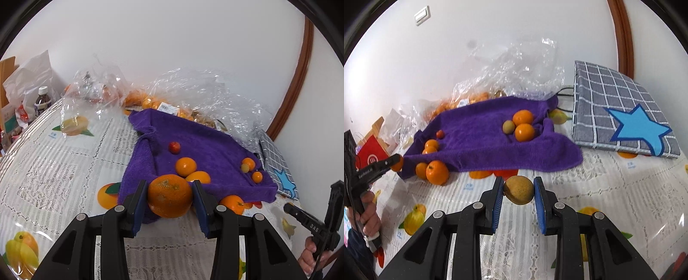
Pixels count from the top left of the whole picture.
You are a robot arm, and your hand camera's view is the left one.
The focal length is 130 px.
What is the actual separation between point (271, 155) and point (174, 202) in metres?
0.53

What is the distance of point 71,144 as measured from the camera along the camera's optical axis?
171mm

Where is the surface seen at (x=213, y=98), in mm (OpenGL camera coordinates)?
(151, 177, -419)

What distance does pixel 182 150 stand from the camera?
0.28 metres

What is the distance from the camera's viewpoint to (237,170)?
29.7cm

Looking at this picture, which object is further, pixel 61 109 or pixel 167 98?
pixel 167 98

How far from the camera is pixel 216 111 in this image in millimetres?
411

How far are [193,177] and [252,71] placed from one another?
0.57 metres

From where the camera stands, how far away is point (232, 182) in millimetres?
255

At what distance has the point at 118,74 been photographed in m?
0.28

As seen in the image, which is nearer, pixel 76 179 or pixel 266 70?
pixel 76 179

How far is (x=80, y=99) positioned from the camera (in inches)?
8.37

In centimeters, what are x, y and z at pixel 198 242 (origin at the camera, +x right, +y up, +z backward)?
(3.6, -11.6, -13.3)

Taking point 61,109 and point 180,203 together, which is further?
point 61,109

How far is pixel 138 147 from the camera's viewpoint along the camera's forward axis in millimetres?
187

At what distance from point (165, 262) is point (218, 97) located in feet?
1.53

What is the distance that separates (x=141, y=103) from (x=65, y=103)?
23.2cm
